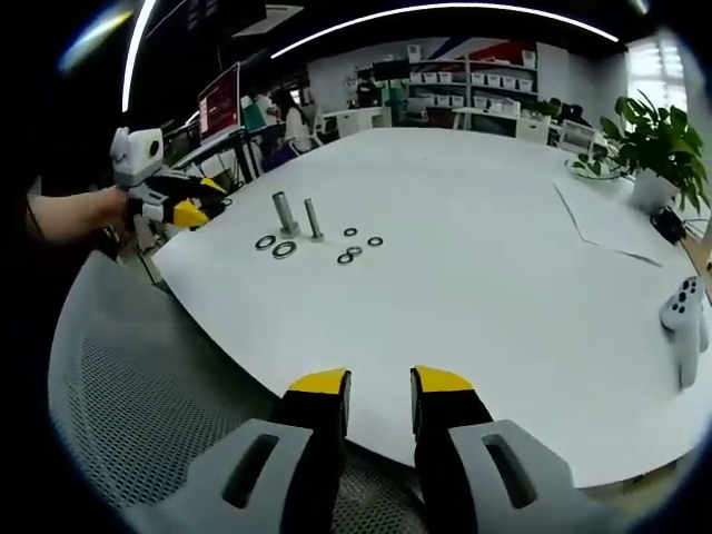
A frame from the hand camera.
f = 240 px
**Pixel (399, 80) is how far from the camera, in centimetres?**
About 321.7 centimetres from the camera.

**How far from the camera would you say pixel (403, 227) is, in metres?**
Roughly 0.315 metres from the viewpoint.

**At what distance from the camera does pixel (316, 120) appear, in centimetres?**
Around 234.3 centimetres.

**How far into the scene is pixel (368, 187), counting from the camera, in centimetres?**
Roughly 44.3 centimetres from the viewpoint.

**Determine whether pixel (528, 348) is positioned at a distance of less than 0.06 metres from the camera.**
No

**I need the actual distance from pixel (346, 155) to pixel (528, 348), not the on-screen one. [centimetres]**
Somewhere around 71.1 centimetres.

